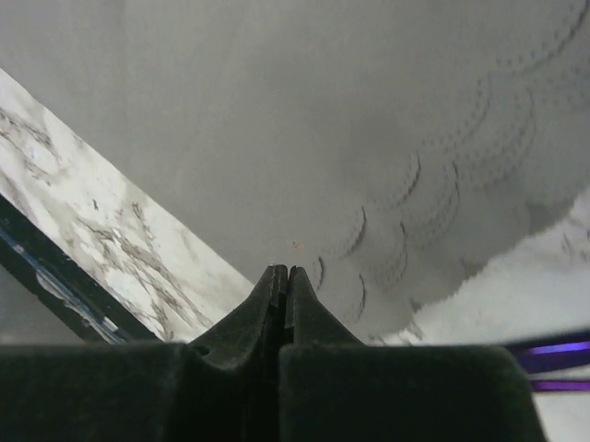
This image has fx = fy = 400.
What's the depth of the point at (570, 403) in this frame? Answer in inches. ~7.4 in.
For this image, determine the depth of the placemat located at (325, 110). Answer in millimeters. ~177 mm.
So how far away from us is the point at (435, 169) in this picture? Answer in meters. ~0.166 m.
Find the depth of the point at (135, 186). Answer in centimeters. ~27.2 cm.
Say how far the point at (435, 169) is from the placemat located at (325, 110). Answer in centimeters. ~5.4 cm.
